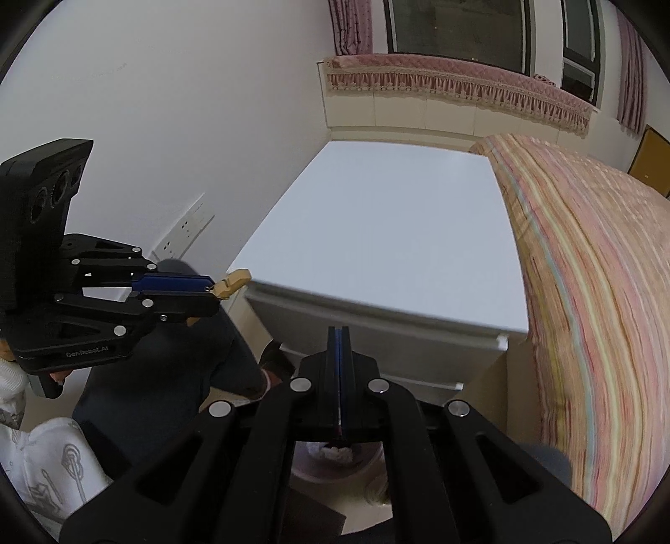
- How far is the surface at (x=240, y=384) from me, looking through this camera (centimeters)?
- Approximately 41.1 cm.
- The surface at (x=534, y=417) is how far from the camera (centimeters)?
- 29.4 cm from the camera.
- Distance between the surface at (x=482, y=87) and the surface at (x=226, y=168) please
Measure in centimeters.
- 154.5 cm
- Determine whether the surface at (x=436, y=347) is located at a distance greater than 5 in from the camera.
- yes
